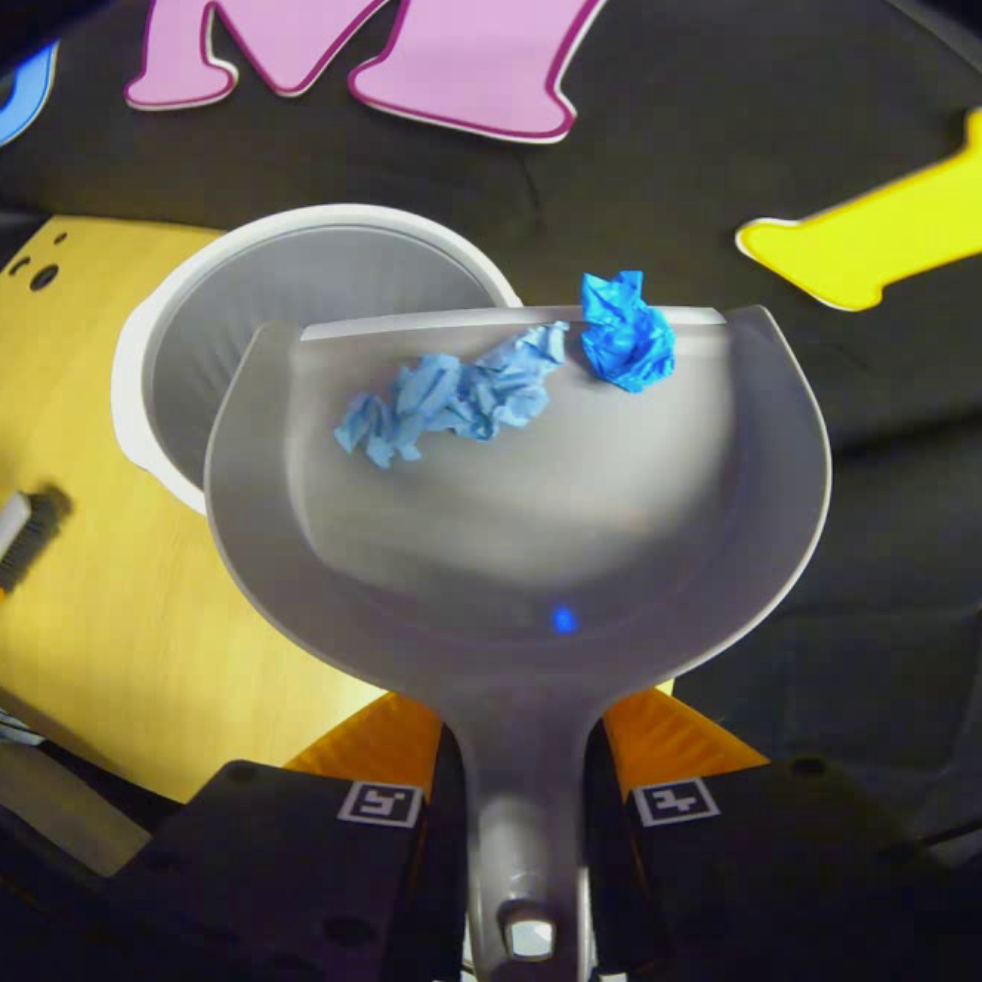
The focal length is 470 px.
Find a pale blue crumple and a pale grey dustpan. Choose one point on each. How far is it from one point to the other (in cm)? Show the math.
Pale blue crumple: pixel (462, 400), depth ~ 17.1 cm
Pale grey dustpan: pixel (515, 577), depth ~ 15.6 cm
Offset across the image ~ 7.3 cm
Depth offset = 17.1 - 15.6 = 1.5 cm
Distance = sqrt(offset across the image**2 + depth offset**2) = sqrt(7.3**2 + 1.5**2) = 7.5 cm
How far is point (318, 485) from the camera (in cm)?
16.7
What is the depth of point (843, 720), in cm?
53.7
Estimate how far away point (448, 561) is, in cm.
15.8
